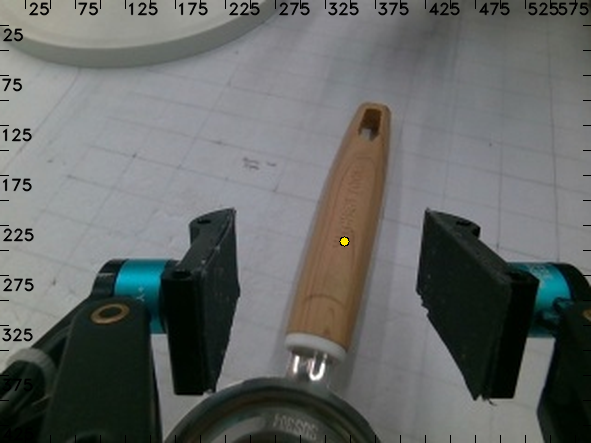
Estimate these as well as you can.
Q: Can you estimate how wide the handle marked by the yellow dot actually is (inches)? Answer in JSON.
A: {"answer_in": 0.9}
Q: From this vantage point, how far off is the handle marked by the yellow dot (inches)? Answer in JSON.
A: {"answer_in": 5.7}
